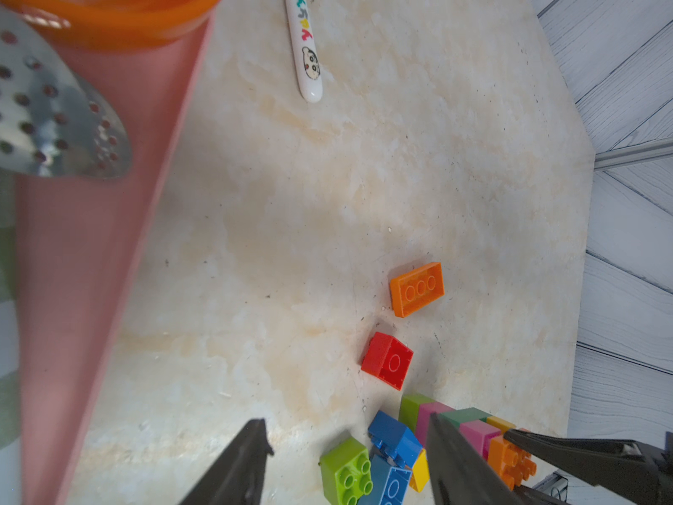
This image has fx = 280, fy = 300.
Query: Is the bricks at x=344, y=465 at less than 0.5 m from the camera?
(A) No (B) Yes
Result: B
Query: Report the depth value at the perforated metal ladle at x=14, y=109.
(A) 0.12 m (B) 0.07 m
Result: B
Query: Nearer to camera: the spot at pixel x=636, y=375, or the spot at pixel x=471, y=155?
(A) the spot at pixel x=636, y=375 (B) the spot at pixel x=471, y=155
Result: B
Query: What's the camera's distance to the spot at pixel x=364, y=155?
(A) 0.16 m (B) 0.32 m (C) 0.46 m (D) 0.23 m
Result: D
Query: camera to the spot at pixel x=234, y=51 distance pls
(A) 0.17 m (B) 0.28 m
Result: A
Query: Which is the more distant of the spot at pixel x=548, y=251 and the spot at pixel x=331, y=22?
(A) the spot at pixel x=548, y=251 (B) the spot at pixel x=331, y=22
Result: A
Query: Less than 0.04 m from the camera: is that where the spot at pixel x=21, y=21 is?
(A) Yes (B) No
Result: B
Query: How far is the bricks at x=344, y=465 located from the perforated metal ladle at x=14, y=109?
(A) 0.09 m (B) 0.14 m (C) 0.36 m (D) 0.23 m
Result: D
